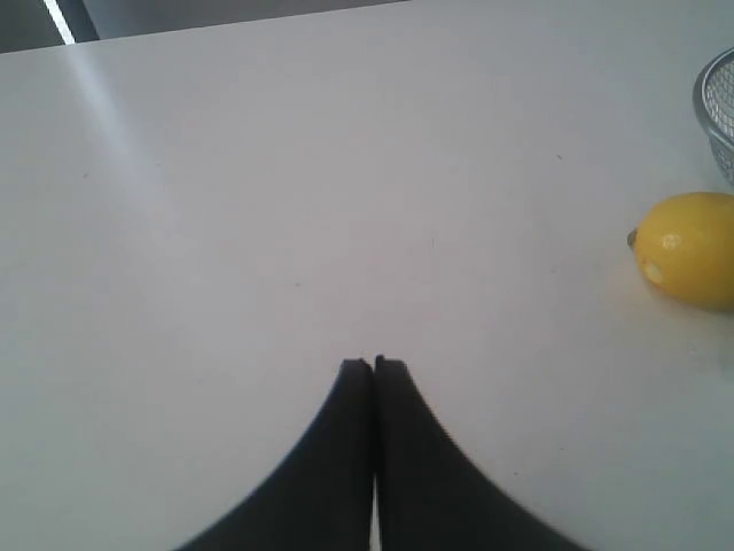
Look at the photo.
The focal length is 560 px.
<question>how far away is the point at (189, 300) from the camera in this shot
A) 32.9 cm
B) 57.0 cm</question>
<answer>A) 32.9 cm</answer>
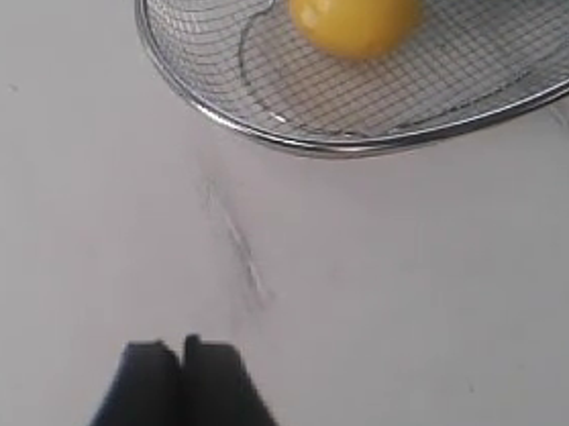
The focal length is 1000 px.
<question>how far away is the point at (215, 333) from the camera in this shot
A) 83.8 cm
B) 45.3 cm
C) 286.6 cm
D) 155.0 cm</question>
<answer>B) 45.3 cm</answer>
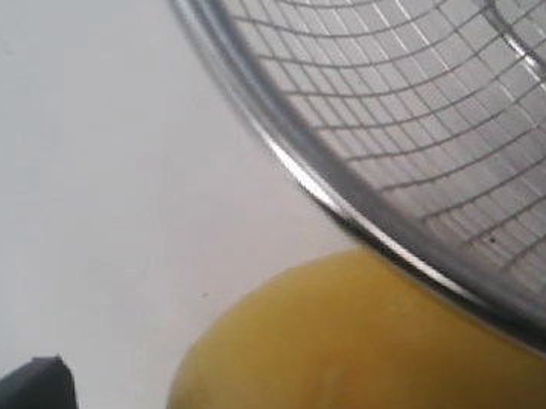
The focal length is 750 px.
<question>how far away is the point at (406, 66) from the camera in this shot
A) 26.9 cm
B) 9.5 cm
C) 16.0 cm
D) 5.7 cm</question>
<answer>C) 16.0 cm</answer>
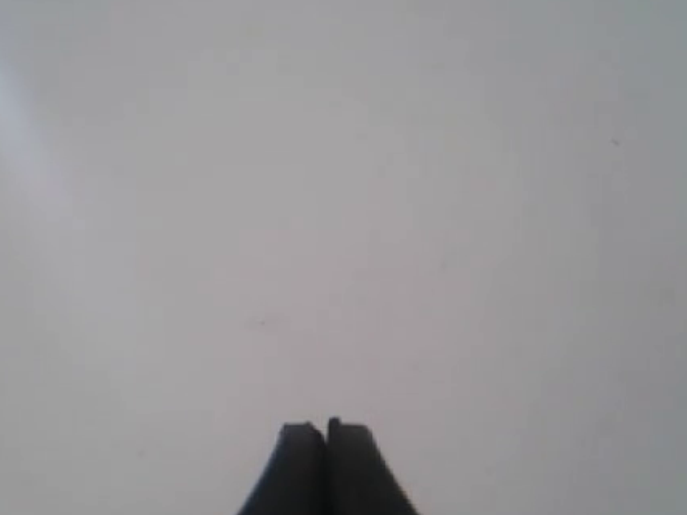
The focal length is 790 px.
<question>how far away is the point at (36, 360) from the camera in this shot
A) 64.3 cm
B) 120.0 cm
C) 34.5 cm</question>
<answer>C) 34.5 cm</answer>
